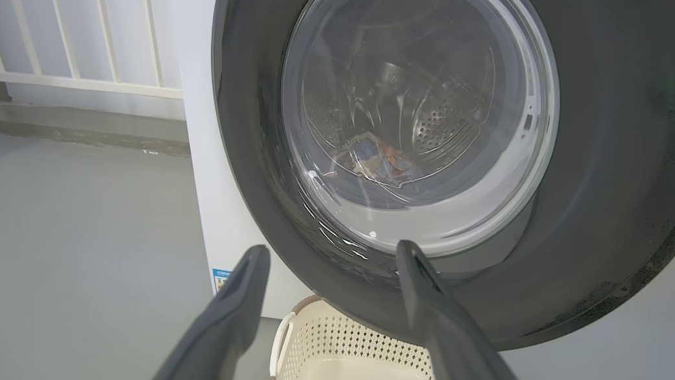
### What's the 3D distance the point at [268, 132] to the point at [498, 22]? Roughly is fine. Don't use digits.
Two hundred ninety-six millimetres

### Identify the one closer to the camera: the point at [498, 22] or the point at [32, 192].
The point at [498, 22]

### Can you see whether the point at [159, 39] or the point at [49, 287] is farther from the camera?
The point at [159, 39]

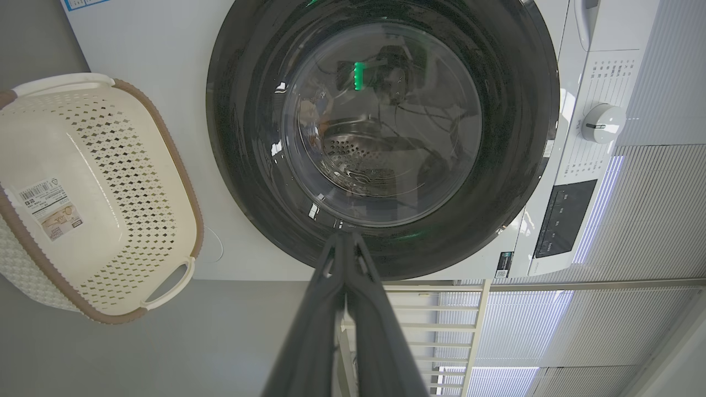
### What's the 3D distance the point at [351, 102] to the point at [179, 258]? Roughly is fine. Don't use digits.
Three hundred sixty-one millimetres

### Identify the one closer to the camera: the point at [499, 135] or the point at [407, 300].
The point at [499, 135]

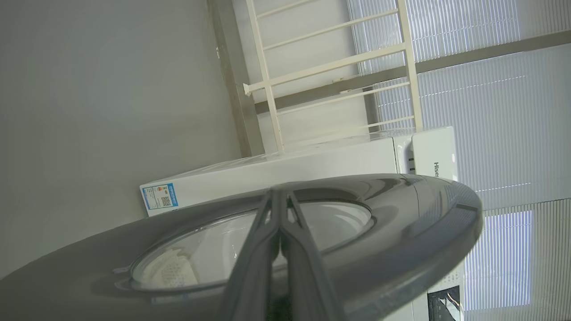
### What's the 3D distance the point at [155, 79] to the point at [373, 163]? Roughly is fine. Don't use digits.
Seven hundred eighteen millimetres

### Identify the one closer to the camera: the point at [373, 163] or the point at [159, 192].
The point at [373, 163]

